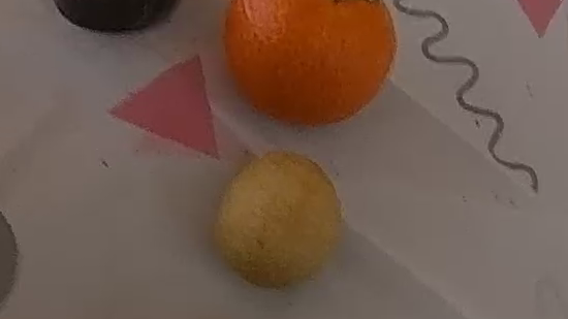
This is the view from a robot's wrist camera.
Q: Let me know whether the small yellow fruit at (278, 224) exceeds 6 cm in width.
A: No.
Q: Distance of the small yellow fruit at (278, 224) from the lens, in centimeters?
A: 12.4 cm.
